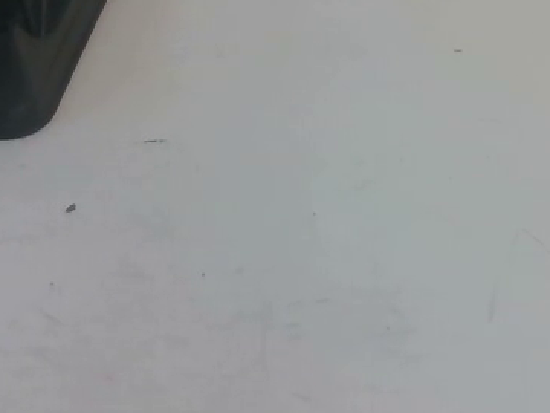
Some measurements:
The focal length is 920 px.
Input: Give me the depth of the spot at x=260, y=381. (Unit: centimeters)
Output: 27.3 cm.
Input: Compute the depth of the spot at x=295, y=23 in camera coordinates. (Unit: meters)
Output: 0.426 m.
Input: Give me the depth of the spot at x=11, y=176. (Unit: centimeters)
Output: 35.3 cm.
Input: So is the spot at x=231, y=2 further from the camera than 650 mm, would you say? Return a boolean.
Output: False
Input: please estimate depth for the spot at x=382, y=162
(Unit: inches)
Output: 13.7 in.
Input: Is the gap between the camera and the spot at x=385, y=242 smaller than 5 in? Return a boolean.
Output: False
